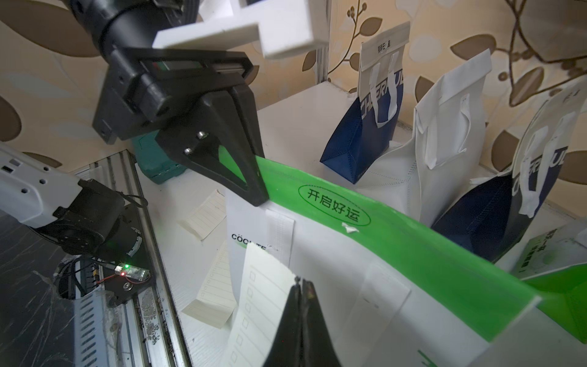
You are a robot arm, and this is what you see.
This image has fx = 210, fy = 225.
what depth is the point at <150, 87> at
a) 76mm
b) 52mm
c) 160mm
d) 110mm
d
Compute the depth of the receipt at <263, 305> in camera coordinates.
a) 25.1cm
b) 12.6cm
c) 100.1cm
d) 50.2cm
b
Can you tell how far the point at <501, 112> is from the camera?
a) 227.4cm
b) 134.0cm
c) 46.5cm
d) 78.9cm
c
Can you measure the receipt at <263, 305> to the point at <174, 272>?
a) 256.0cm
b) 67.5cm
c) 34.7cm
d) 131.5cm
c
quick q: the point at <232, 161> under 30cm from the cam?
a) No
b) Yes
b
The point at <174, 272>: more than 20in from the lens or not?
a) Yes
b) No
b
